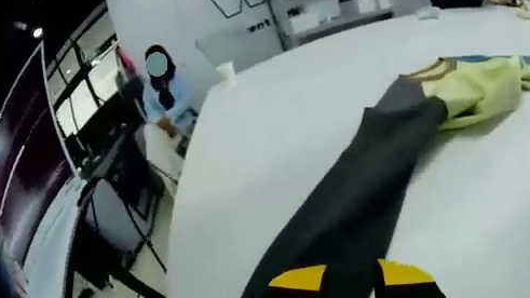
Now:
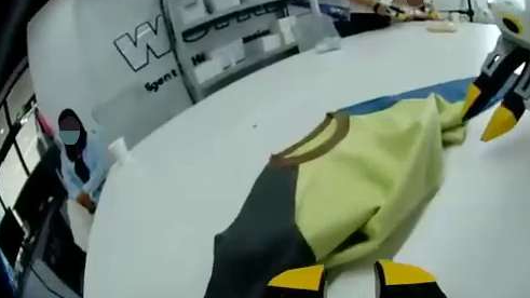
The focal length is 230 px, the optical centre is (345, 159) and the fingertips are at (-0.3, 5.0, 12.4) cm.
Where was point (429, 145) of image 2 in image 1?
[512, 81]
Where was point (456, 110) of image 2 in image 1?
out of view
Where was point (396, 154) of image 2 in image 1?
[491, 79]
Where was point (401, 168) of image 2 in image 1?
[494, 85]
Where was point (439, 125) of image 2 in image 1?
[520, 75]
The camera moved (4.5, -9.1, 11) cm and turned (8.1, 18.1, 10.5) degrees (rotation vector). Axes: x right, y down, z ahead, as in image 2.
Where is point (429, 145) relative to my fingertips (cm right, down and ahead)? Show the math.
Match in image 1: (512, 81)
Lens distortion: too large to triangulate
Depth by eye ~ 20.4 cm
Right of the camera ~ 7.8 cm
Down from the camera ~ -1.3 cm
From the fingertips = (right, down, depth) - fingertips = (7.8, -1.3, 20.4) - (-0.3, 5.0, 12.4) = (8.1, -6.3, 8.0) cm
Would the fingertips close on that exact spot? no
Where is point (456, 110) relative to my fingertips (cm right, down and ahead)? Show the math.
Match in image 1: out of view, so can't triangulate
Depth by eye ~ 27.2 cm
Right of the camera ~ 14.5 cm
Down from the camera ~ -6.4 cm
From the fingertips = (right, down, depth) - fingertips = (14.5, -6.4, 27.2) - (-0.3, 5.0, 12.4) = (14.8, -11.4, 14.8) cm
Would the fingertips close on that exact spot? no
